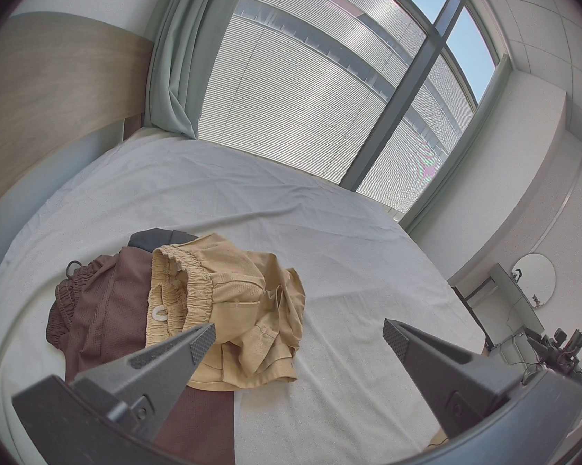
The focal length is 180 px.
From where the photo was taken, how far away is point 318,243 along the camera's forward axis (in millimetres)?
618

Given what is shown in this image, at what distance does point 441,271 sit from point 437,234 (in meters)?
0.412

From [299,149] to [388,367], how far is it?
51.81 inches

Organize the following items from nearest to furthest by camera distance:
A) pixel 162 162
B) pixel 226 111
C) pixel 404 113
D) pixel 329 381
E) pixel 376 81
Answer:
pixel 329 381
pixel 162 162
pixel 226 111
pixel 376 81
pixel 404 113

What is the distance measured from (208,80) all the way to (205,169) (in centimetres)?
55.0

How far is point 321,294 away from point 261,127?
1071 mm

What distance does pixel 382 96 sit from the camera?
1104mm

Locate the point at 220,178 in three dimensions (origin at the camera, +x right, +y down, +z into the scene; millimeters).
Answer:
(-278, -211, 666)

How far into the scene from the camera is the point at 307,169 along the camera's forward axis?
137.2 centimetres

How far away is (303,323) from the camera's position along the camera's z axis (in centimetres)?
35.7

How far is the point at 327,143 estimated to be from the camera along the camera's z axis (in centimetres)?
127.3

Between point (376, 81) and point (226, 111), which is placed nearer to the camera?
point (226, 111)

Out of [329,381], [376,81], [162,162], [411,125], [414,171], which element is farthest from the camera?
[414,171]

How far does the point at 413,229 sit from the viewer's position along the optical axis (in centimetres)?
188.9

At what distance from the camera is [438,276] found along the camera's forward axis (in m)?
0.939

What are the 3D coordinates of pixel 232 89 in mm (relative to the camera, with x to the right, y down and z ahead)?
(-340, -826, 843)

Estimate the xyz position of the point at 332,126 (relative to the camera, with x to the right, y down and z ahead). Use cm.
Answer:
(30.1, -78.6, 118.6)

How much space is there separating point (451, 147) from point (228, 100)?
2.202 metres

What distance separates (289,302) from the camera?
306mm

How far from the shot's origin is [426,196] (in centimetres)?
166.3

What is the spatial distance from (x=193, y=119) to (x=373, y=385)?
4.332 ft

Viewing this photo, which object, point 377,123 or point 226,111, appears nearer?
point 226,111

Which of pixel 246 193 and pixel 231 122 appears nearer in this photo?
pixel 246 193
